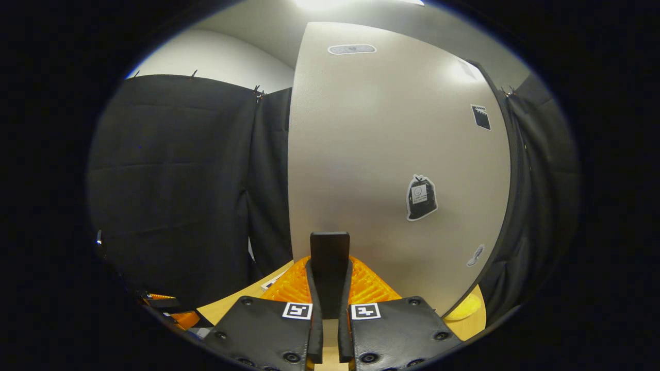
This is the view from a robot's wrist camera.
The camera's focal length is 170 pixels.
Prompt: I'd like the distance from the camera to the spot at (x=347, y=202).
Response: About 15.4 centimetres.

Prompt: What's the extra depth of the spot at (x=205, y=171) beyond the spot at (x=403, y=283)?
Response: About 61.9 centimetres.

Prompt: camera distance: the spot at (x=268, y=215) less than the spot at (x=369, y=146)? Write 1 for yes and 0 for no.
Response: 0

